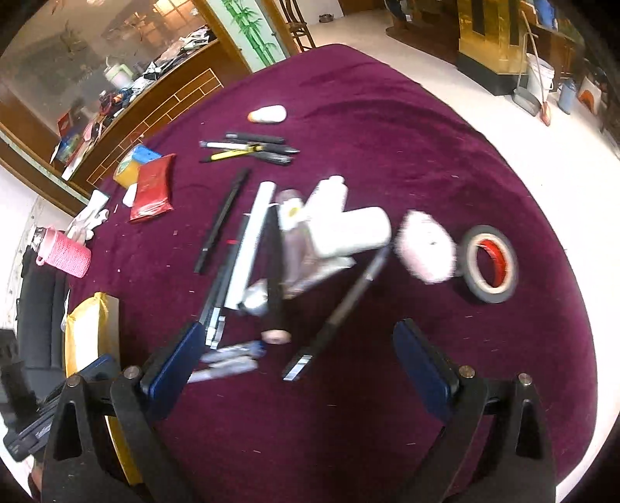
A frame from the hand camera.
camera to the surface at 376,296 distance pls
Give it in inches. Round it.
roughly 7 in

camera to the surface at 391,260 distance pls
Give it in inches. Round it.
roughly 8 in

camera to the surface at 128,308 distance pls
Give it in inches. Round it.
roughly 12 in

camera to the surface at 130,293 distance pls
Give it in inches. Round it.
roughly 12 in

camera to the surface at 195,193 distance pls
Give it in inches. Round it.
roughly 13 in

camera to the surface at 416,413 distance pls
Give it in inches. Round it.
roughly 5 in

